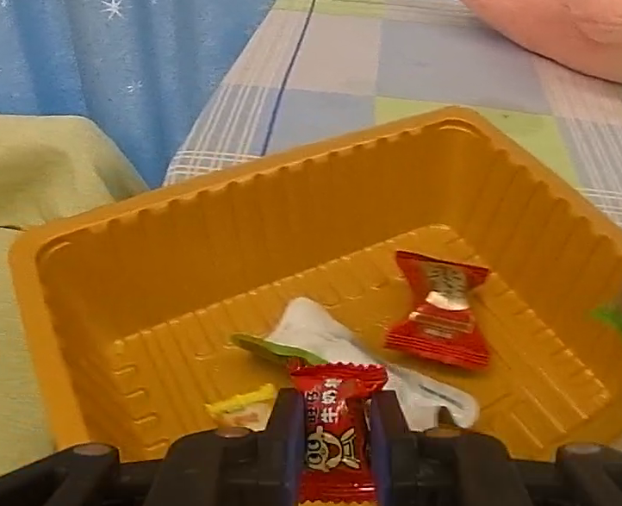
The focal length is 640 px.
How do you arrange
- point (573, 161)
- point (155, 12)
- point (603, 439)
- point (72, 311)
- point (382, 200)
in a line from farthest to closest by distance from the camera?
1. point (155, 12)
2. point (573, 161)
3. point (382, 200)
4. point (72, 311)
5. point (603, 439)

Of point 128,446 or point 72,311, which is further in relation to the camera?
point 72,311

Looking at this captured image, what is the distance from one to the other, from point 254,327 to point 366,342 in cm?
5.9

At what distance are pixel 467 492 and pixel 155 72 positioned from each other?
879mm

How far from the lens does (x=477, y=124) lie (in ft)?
1.195

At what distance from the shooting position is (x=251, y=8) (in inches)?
31.26

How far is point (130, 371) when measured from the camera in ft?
1.018

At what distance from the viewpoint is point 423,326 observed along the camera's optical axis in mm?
305

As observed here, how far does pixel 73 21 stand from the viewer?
2.692 feet

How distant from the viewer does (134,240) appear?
307mm

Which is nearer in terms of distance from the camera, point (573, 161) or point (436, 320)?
point (436, 320)

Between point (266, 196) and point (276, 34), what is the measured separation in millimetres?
319

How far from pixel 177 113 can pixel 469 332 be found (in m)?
0.714

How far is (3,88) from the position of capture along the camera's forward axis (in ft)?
3.088

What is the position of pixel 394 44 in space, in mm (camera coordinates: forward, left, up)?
(580, -78, 196)

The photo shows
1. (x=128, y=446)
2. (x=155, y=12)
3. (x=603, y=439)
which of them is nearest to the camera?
(x=603, y=439)

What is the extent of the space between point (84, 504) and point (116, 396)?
0.742 ft

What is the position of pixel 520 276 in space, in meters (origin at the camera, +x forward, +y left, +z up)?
(0.348, -0.117, -0.013)

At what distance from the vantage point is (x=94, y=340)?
0.309 m

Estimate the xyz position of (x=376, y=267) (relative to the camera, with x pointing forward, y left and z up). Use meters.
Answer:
(0.366, -0.037, -0.008)

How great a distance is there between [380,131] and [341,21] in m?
0.315

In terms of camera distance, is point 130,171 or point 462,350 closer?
point 462,350

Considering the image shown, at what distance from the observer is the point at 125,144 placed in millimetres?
942
